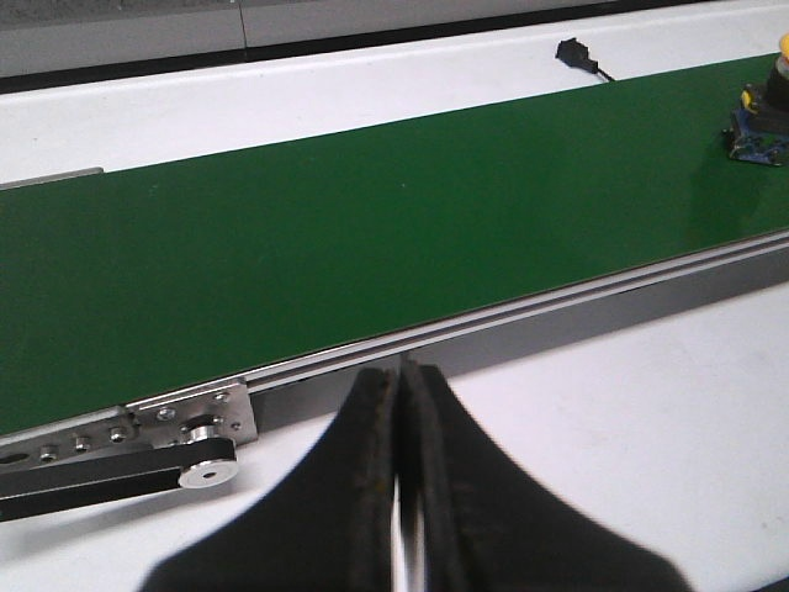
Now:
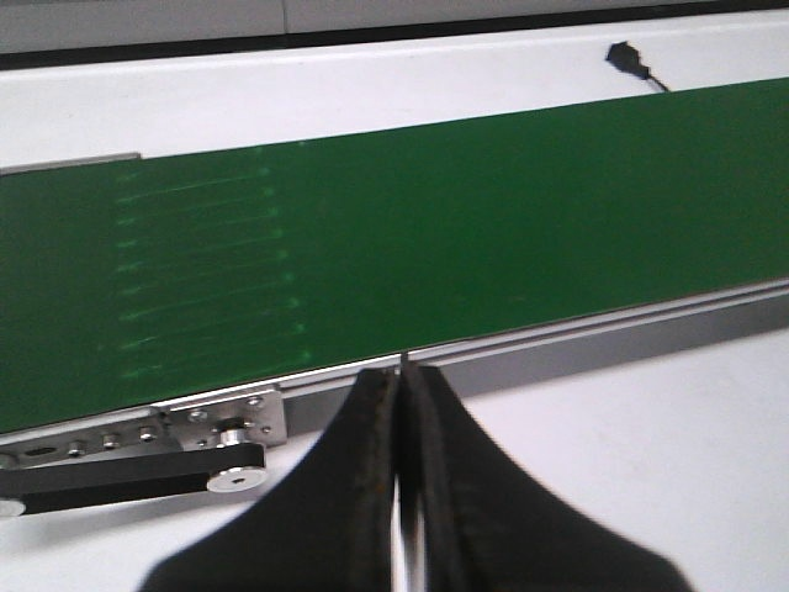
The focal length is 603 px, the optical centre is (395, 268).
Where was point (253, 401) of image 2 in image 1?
[219, 396]
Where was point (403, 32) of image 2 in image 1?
[359, 40]
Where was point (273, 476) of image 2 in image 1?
[248, 471]
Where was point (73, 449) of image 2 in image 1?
[45, 453]
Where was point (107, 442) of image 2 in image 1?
[79, 444]
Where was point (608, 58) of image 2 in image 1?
[558, 55]
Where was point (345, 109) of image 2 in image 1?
[305, 117]
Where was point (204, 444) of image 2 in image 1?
[175, 443]
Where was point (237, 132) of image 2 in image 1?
[200, 145]
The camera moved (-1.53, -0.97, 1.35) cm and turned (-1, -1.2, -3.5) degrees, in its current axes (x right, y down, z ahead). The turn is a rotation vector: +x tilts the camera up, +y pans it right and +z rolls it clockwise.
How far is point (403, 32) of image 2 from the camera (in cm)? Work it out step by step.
Match in image 1: (359, 40)
Lens distortion: small
Without the rotation = (359, 40) rotated by (1, 1.2, 3.5) degrees = (386, 27)
Parallax in x = 386 - 403 = -17 px
Pixels from centre = 386 - 395 = -9 px
Depth = (focal length * move right - pixels from centre * move ahead) / parallax = (603 * (-1.53) - (-9) * 1.35) / (-17) = (-922.59 - (-12.15)) / (-17) = -910.44 / (-17) = 53.6 cm
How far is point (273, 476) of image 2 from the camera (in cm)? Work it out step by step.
Match in image 1: (248, 471)
Lens distortion: small
Without the rotation = (248, 471) rotated by (1, 1.2, 3.5) degrees = (250, 450)
Parallax in y = 450 - 476 = -26 px
Pixels from centre = 450 - 268 = 182 px
Depth = (focal length * move down - pixels from centre * move ahead) / parallax = (603 * (-0.97) - 182 * 1.35) / (-26) = (-584.91 - 245.7) / (-26) = -830.61 / (-26) = 31.9 cm
